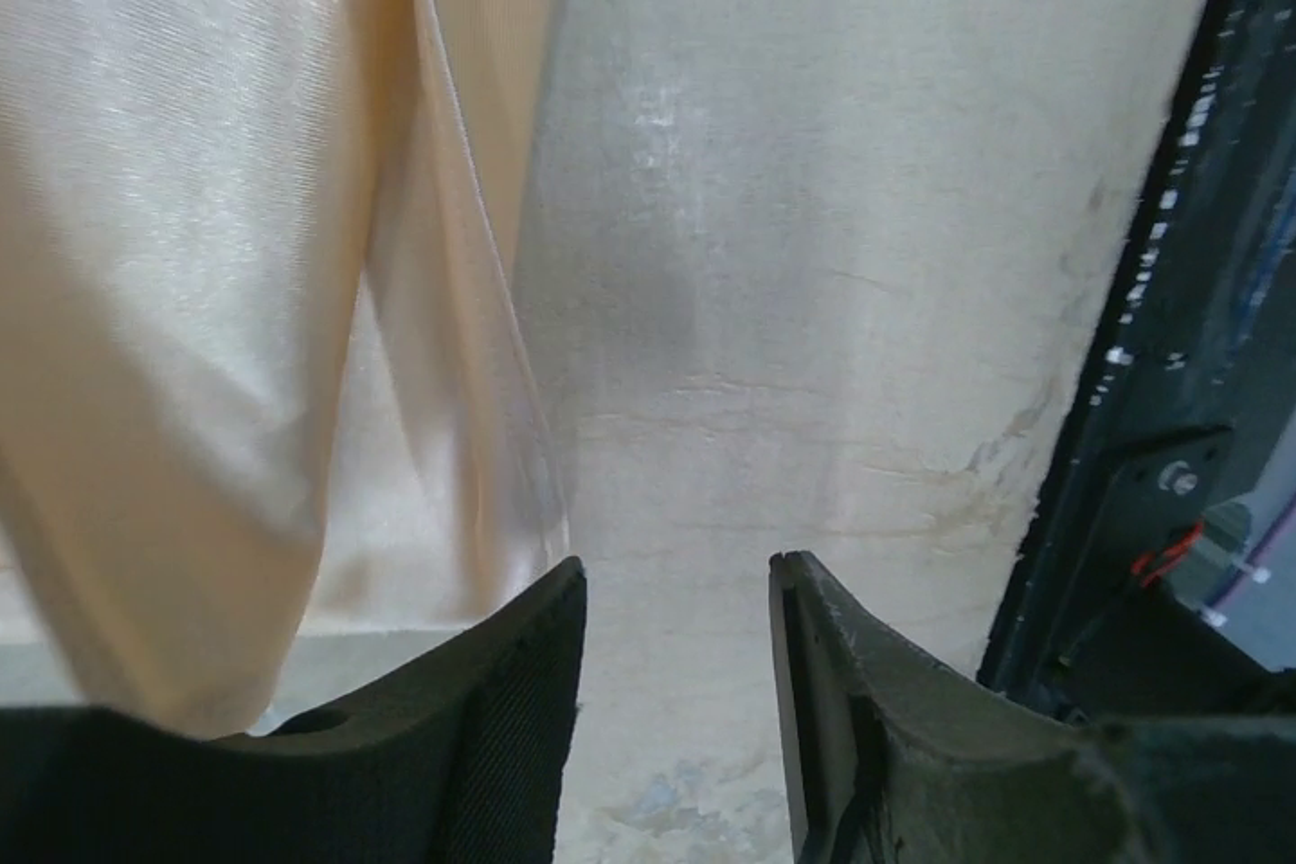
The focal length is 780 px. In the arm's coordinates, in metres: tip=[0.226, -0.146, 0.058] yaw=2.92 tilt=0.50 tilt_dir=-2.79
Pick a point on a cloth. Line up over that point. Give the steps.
Cloth: pixel (256, 441)
Spot straight below the gripper: (615, 446)
Gap right in the picture ≈ -0.069 m
Gap up in the picture ≈ 0.027 m
Picture right, in the arm's axes = (cos(yaw), sin(yaw)) = (cos(2.92), sin(2.92)) = (-0.976, 0.220)
Picture up, in the arm's axes = (-sin(yaw), cos(yaw)) = (-0.220, -0.976)
Move = gap right × picture right + gap up × picture up = -0.069 × (-0.976, 0.220) + 0.027 × (-0.220, -0.976) = (0.061, -0.042) m
New position = tip + move = (0.226, -0.146) + (0.061, -0.042) = (0.287, -0.188) m
Distance to move = √(0.061² + (-0.042)²) = 0.074 m
Lined up before the move (within 0.02 m)? 0.074 ≥ 0.02, so no
